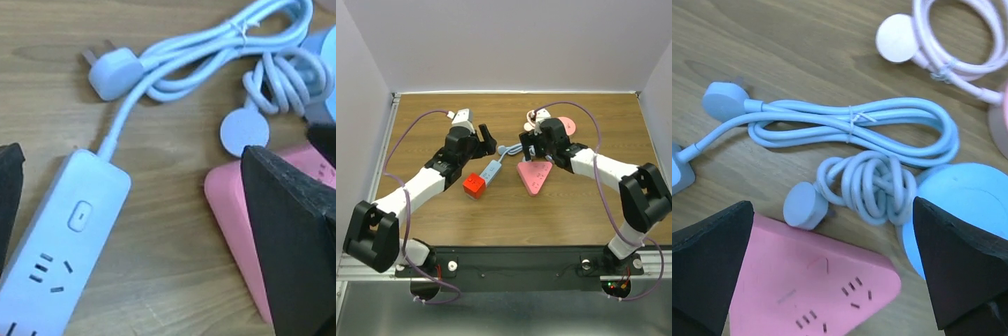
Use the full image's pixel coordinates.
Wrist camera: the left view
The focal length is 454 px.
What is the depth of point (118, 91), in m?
0.31
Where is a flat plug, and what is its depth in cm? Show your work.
Location: (111, 70)
Edge pixels: (88, 80), (136, 56)
Size in the image = √((136 - 88)² + (80 - 56)²) = 54 px
Physical size ≈ 3.6 cm
Depth = focal length · physical size / size in the image = 454 · 3.6 / 54 = 30.3 cm
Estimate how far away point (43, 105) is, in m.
0.30
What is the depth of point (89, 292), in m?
0.29
